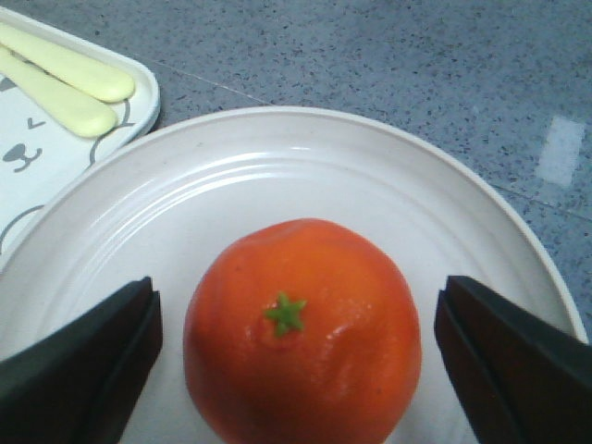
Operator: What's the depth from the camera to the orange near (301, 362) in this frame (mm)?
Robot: 108 millimetres
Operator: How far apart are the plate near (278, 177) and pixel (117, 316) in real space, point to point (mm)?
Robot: 121 millimetres
